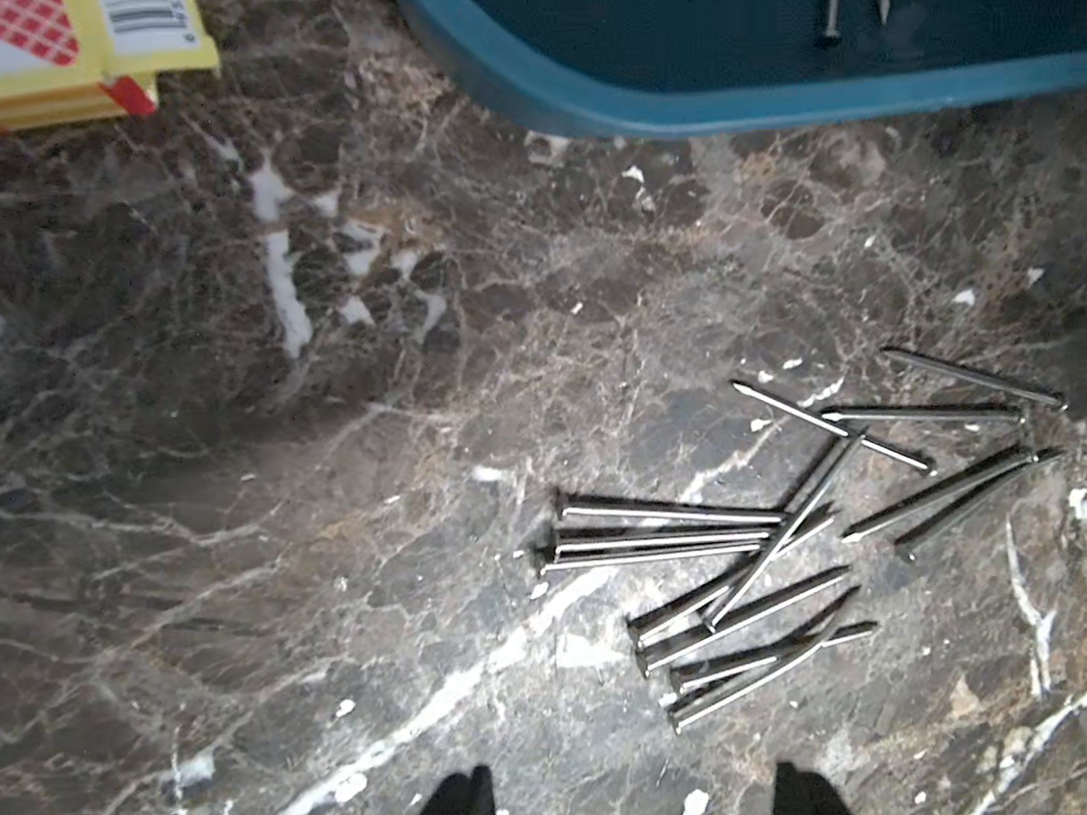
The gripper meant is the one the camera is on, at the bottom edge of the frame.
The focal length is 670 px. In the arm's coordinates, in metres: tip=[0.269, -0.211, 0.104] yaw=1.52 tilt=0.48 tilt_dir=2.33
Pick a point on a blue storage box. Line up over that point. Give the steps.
Blue storage box: at (734, 95)
Going straight down, the gripper lands at: (524, 582)
Error right in the picture ≈ 0.023 m
Error up in the picture ≈ 0.097 m
Picture right, in the arm's axes = (cos(yaw), sin(yaw)) = (cos(1.52), sin(1.52)) = (0.051, 0.999)
Picture up, in the arm's axes = (-sin(yaw), cos(yaw)) = (-0.999, 0.051)
Move = error right × picture right + error up × picture up = 0.023 × (0.051, 0.999) + 0.097 × (-0.999, 0.051) = (-0.096, 0.028) m
New position = tip + move = (0.269, -0.211) + (-0.096, 0.028) = (0.173, -0.183) m
Distance to move = √((-0.096)² + 0.028²) = 0.100 m
Lined up already (within 0.02 m)? 0.100 ≥ 0.02, so no
